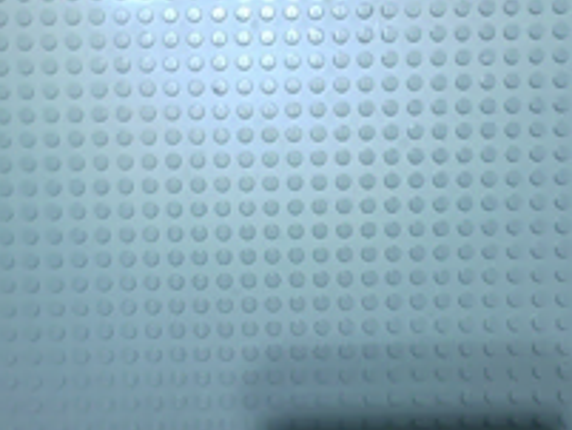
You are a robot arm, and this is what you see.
The camera is separated from the spot at (169, 172) by 42 centimetres.
Taking depth into account, the spot at (166, 183) and the spot at (15, 152) are 5 centimetres apart.
The spot at (251, 38) appears at a camera distance of 42 centimetres.
The spot at (155, 15) and the spot at (453, 294) sit about 13 centimetres from each other.
The photo places the spot at (155, 15) at a depth of 42 centimetres.
The estimated distance from the spot at (251, 38) to the spot at (493, 314) is 12 centimetres.
As far as I can tell, the spot at (453, 294) is 43 centimetres from the camera.
